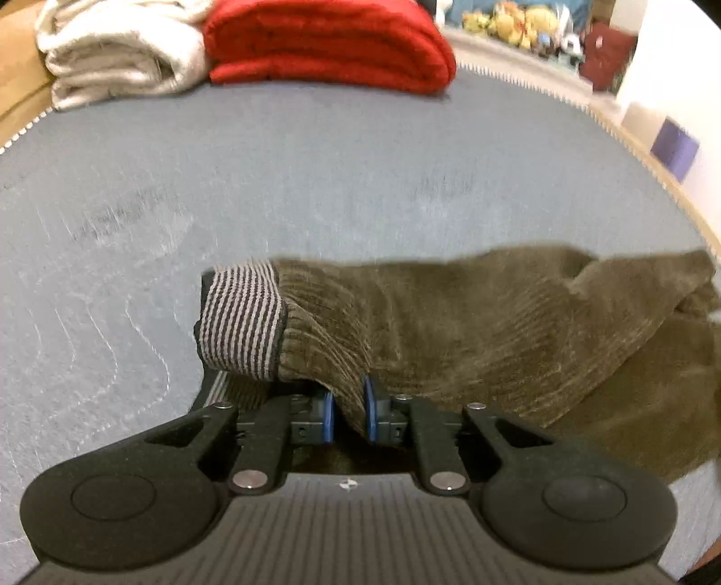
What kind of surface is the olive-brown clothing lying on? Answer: A grey-blue padded surface, like a mattress
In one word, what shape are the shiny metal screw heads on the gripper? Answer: Round
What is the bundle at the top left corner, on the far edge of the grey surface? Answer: A folded white or cream blanket
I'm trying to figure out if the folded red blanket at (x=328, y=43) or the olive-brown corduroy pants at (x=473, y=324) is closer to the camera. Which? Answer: the olive-brown corduroy pants
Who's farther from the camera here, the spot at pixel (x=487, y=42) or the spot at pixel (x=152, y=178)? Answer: the spot at pixel (x=487, y=42)
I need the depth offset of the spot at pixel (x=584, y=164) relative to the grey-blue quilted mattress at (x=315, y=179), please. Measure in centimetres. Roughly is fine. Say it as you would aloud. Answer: nineteen centimetres
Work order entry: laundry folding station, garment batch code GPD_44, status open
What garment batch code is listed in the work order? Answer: GPD_44
